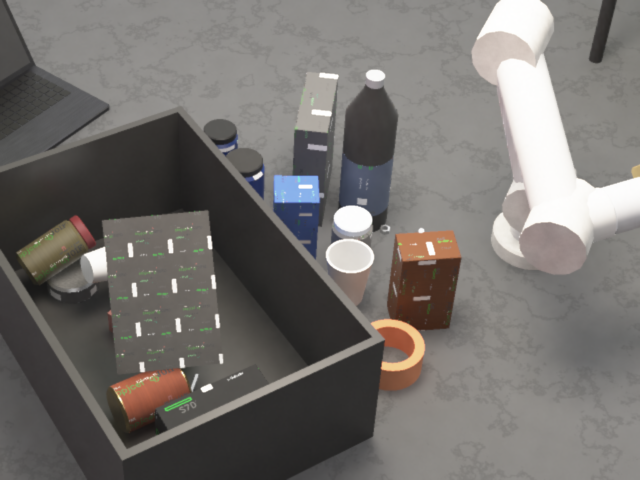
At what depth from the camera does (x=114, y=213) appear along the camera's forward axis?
83.68 inches

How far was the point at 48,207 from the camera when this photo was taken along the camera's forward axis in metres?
2.033

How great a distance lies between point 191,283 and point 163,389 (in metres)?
0.161

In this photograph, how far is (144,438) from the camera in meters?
1.846

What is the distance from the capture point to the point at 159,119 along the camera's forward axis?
204.8 centimetres

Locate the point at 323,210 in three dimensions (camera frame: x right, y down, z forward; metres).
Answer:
(0.006, -0.052, 2.188)

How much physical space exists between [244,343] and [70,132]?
61.4 centimetres

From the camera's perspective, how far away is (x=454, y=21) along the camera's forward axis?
268.1cm

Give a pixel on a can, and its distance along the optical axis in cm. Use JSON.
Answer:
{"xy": [71, 285], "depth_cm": 201.5}

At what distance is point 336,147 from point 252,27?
425 mm

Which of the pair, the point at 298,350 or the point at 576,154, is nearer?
the point at 298,350

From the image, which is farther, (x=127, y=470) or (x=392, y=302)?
(x=392, y=302)

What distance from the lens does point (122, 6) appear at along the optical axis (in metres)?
2.665

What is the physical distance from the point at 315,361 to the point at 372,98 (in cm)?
43.6

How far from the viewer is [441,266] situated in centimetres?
192.9

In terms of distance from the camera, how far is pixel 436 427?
6.197 feet

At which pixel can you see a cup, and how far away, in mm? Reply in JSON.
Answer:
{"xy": [350, 267], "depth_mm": 2071}

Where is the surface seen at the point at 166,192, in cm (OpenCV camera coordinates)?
(-26.7, -8.3, 216.4)
